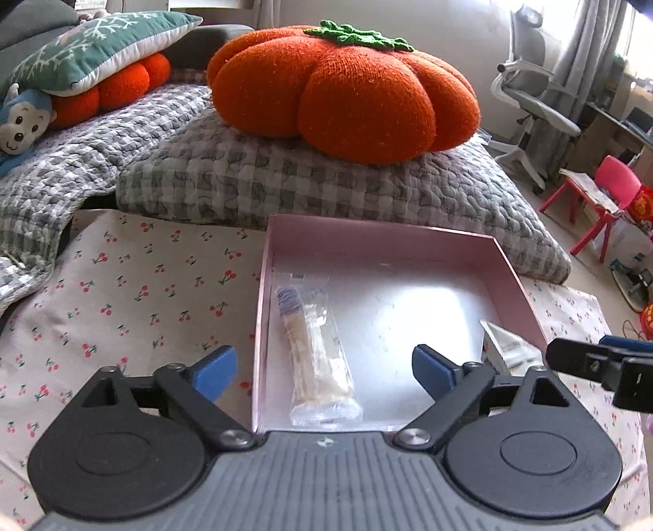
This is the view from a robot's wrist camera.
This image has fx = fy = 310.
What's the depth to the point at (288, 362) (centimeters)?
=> 22.7 cm
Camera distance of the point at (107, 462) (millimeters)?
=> 42 mm
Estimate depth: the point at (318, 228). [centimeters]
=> 28.9 cm
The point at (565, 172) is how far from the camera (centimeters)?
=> 105.9 cm
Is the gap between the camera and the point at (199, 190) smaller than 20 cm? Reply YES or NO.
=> NO
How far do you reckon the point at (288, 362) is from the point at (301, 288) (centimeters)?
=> 6.2 cm
